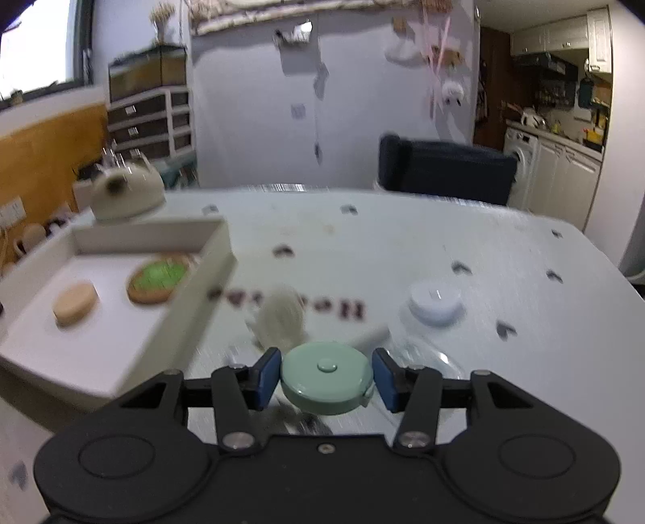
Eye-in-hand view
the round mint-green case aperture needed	37 millimetres
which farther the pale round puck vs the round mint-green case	The pale round puck
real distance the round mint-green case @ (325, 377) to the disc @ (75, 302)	332 millimetres
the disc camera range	261 millimetres
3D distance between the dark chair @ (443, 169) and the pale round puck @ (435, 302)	515 millimetres
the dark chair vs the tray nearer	The tray
